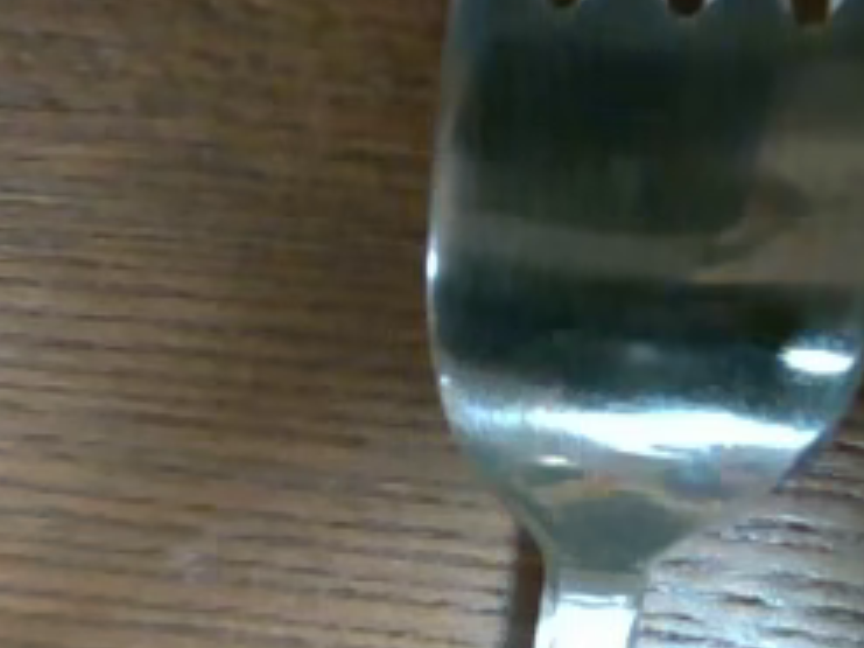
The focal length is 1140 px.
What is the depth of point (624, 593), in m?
0.09
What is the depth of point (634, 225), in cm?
7.1
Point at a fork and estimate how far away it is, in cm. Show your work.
Position in the image: (669, 148)
Edges: (440, 381), (845, 409)
Span in pixels = √((845 − 440)² + (409 − 381)²) = 406 px
True span ≈ 2.6 cm
Depth = focal length × true span / span in pixels = 1140 × 2.6 / 406 = 7.3 cm
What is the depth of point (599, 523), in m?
0.08
